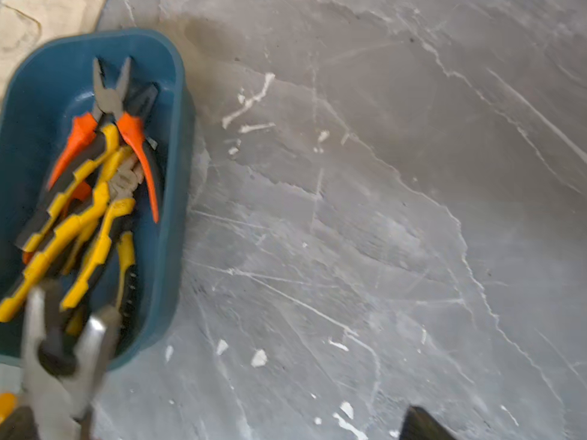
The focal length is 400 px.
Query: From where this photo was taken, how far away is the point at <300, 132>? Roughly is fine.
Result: Roughly 336 millimetres
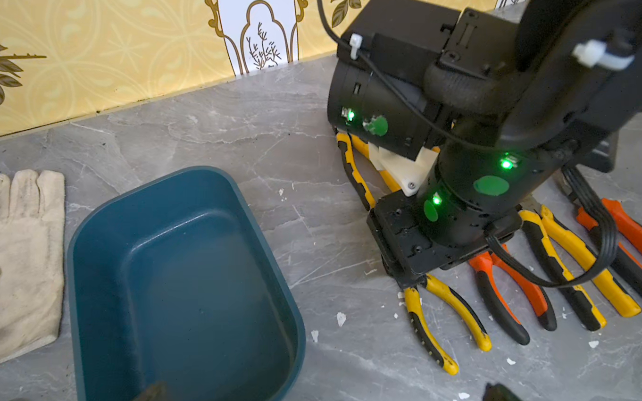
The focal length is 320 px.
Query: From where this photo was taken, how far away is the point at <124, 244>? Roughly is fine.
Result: Roughly 350 millimetres
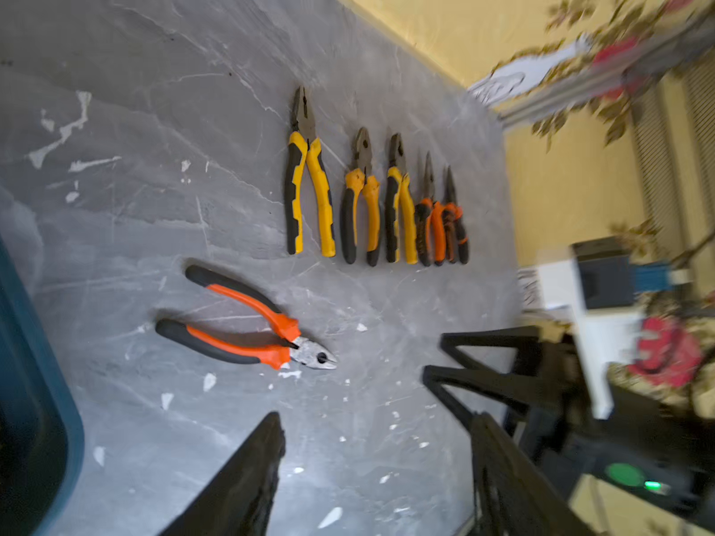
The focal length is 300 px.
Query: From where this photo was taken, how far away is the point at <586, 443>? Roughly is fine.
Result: Roughly 151 millimetres
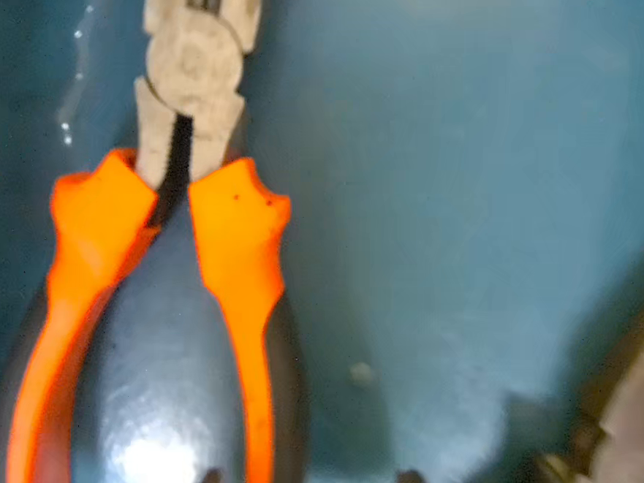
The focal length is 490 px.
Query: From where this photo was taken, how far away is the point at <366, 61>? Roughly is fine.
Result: Roughly 96 millimetres
